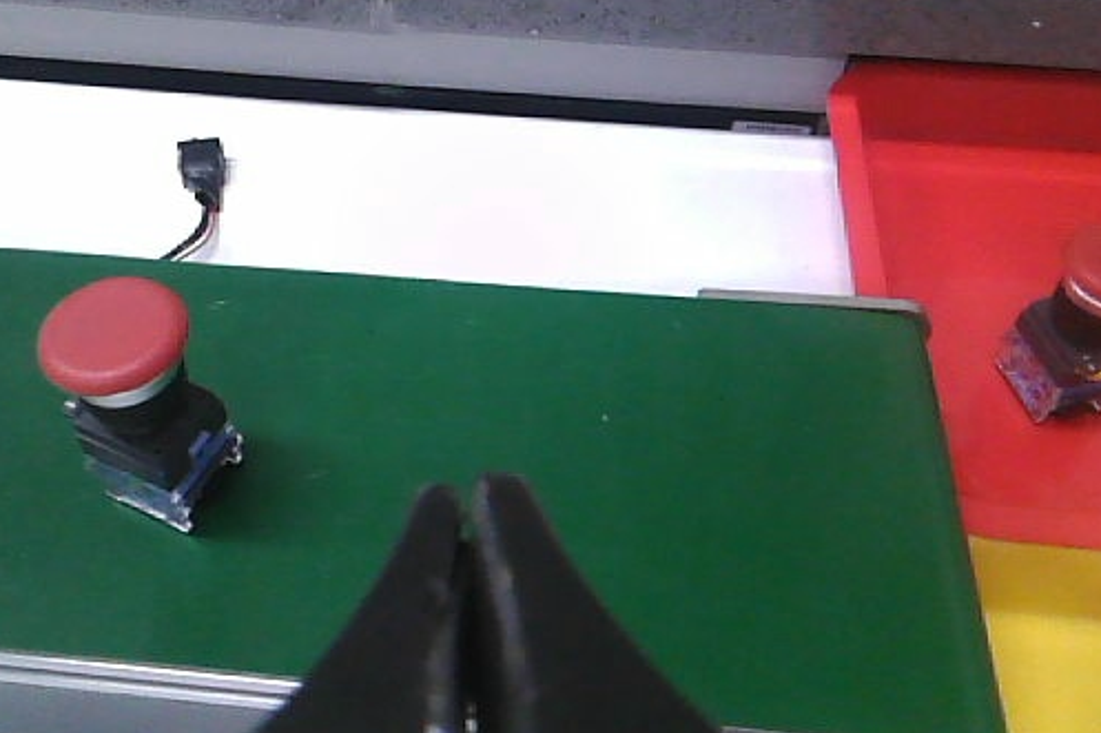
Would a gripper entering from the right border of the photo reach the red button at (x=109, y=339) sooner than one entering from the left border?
no
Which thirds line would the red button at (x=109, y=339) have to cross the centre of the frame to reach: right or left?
right
